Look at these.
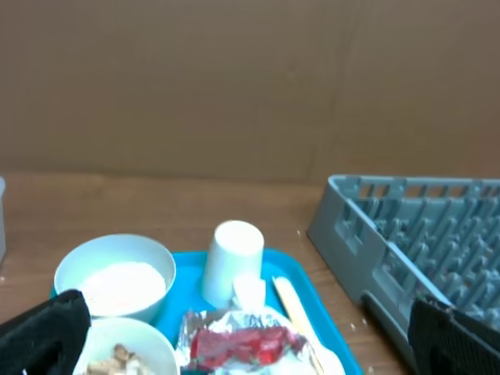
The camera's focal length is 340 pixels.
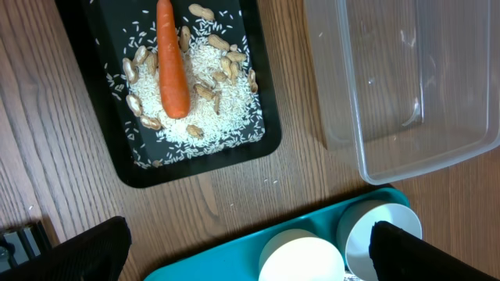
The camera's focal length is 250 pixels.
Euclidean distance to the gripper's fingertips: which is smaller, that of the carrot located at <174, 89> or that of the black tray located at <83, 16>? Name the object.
The carrot
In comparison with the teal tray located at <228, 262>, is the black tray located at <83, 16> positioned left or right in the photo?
Left
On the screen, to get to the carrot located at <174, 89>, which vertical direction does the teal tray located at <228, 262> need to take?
Up
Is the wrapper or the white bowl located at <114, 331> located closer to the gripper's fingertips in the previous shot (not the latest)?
The wrapper
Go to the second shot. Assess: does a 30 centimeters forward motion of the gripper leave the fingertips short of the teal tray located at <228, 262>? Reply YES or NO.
NO
